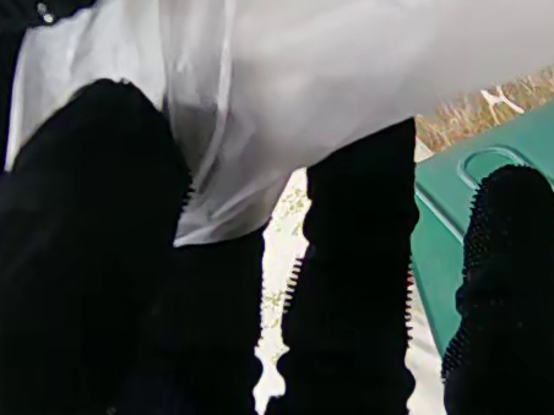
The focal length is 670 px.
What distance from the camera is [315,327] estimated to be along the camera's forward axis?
11.7cm

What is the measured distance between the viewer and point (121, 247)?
7.3 cm

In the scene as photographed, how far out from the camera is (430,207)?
312mm

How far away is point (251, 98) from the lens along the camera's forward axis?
10.5 cm

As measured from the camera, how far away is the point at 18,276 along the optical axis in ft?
0.213

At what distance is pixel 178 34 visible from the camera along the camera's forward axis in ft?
0.331

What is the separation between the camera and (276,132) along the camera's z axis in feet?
0.361
